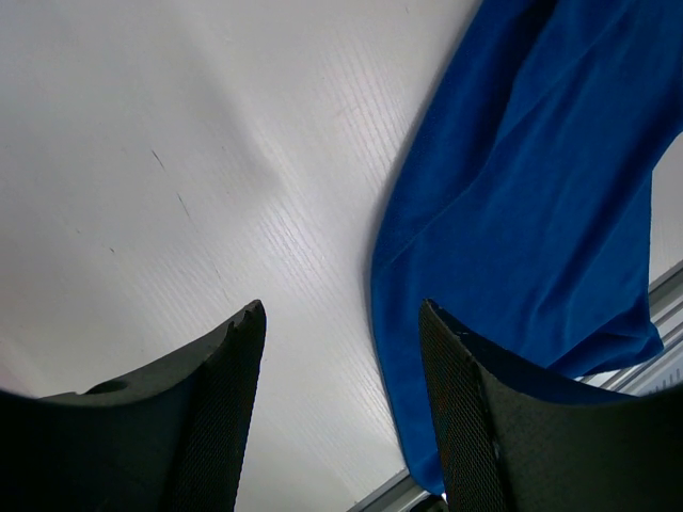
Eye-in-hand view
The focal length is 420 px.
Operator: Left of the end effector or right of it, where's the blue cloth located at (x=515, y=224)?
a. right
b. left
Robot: a.
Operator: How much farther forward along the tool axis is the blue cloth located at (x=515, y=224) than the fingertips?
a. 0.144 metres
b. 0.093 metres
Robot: a.
